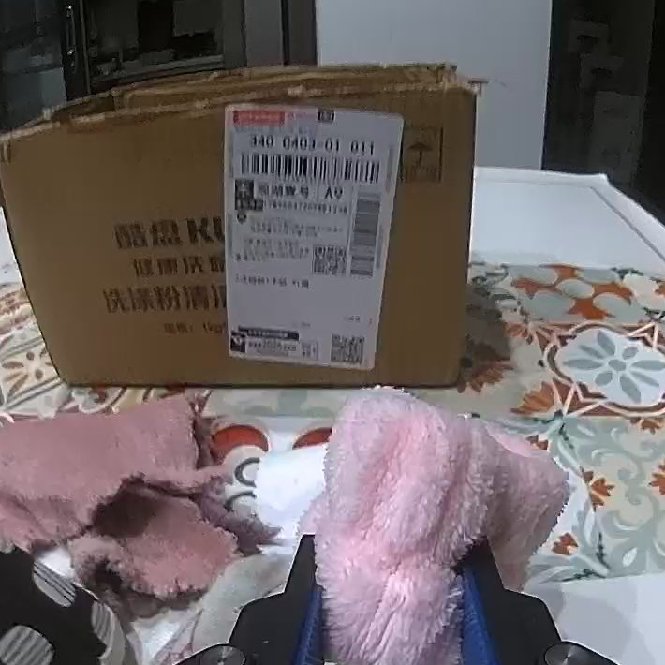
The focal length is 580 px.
**Question:** Give me the width of the white shipping label @ (x=312, y=177), please. Give it in meters.
**Answer:** 0.072 meters

**Question:** Which is the more faraway one, the fluffy pink cloth @ (x=421, y=481) or the cardboard box @ (x=113, y=194)?
**Answer:** The cardboard box

**Question:** Checking: how far is the fluffy pink cloth @ (x=421, y=481) from the white shipping label @ (x=312, y=177)? Give it in meters.
**Answer:** 0.162 meters

**Question:** Quick one: depth of the white shipping label @ (x=312, y=177)? Give it in meters.
**Answer:** 0.225 meters

